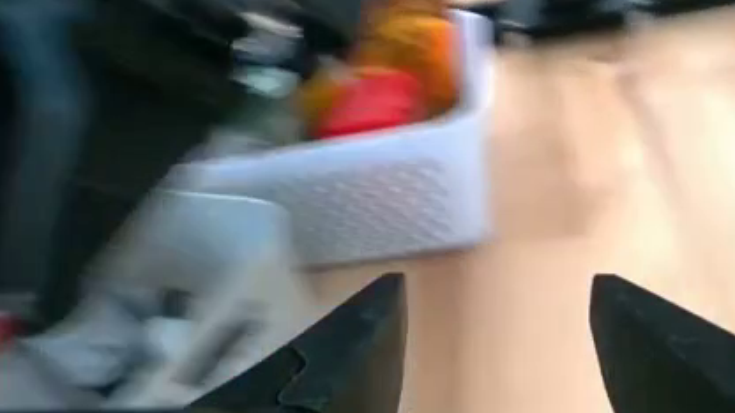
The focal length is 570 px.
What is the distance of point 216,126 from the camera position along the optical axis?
0.176 m

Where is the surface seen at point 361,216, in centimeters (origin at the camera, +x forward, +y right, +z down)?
(30.7, -0.2, 0.5)

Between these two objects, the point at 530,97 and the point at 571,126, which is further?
the point at 530,97

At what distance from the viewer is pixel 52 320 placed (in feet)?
0.529

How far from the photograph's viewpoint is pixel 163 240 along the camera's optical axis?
1.086 feet

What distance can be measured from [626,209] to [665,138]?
74mm

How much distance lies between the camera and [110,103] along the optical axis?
157 millimetres

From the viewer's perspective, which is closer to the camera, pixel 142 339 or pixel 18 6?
pixel 18 6

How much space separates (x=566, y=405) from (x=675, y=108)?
0.239 m

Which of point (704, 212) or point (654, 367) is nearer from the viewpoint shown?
point (654, 367)

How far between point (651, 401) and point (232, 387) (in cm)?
5.6

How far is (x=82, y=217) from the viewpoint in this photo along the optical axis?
16.0cm

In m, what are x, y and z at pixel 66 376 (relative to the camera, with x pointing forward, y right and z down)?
(0.284, -0.137, 0.079)

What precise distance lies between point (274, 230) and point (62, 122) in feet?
0.348

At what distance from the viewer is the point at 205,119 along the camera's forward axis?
0.570 feet

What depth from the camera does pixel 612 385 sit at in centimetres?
9.0

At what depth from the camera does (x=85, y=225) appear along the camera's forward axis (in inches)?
6.32

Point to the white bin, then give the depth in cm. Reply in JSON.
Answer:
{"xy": [409, 184], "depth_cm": 28.9}
